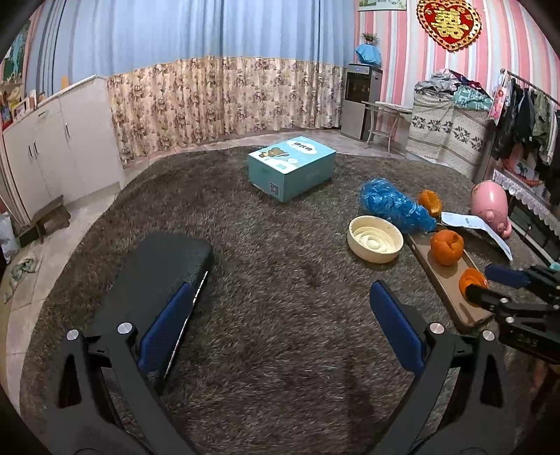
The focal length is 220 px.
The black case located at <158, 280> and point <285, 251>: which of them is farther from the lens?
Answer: Point <285, 251>
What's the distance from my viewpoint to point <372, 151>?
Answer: About 216.0 cm
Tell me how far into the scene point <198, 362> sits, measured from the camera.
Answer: About 11.7 cm
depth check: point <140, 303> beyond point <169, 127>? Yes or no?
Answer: No
